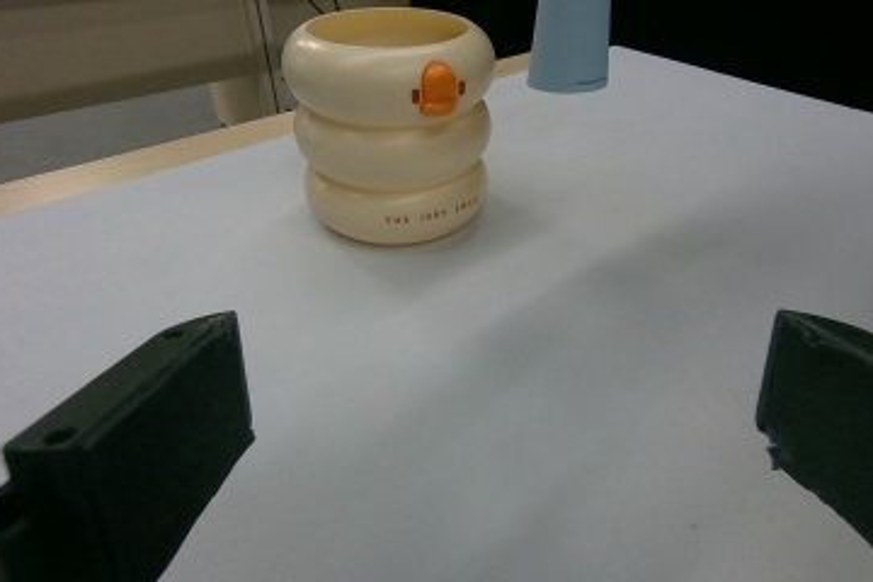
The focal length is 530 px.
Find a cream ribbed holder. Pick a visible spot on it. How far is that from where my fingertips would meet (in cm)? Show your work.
Where the fingertips would meet: at (505, 326), depth ≈ 11.4 cm
Cream ribbed holder: at (386, 66), depth ≈ 22.5 cm
Ahead = object depth - fingertip depth = 22.5 - 11.4 = 11.1 cm
Right of the fingertips ≈ -4.1 cm
Down from the fingertips ≈ -10.4 cm
Distance = sqrt(ahead^2 + right^2 + down^2) = sqrt(11.1^2 + (-4.1)^2 + (-10.4)^2) = 15.8 cm
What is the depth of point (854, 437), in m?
0.07
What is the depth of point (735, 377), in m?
0.22
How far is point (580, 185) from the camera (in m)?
0.34
